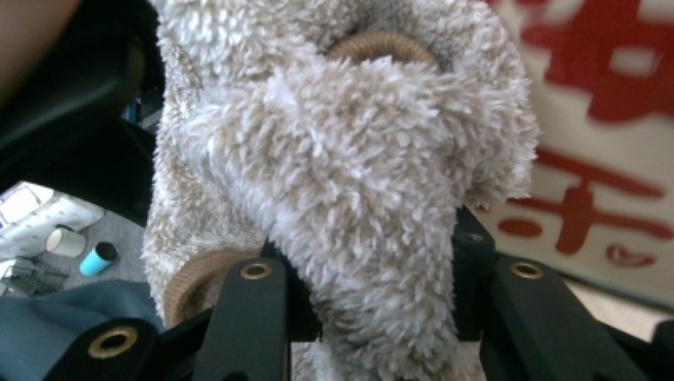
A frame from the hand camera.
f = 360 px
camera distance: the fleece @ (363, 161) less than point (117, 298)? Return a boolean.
True
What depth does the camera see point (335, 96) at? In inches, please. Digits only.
3
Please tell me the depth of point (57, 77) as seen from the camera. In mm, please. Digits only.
247
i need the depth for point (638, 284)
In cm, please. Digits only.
13
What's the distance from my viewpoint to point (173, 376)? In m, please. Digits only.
0.06
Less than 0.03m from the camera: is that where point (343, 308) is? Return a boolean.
False
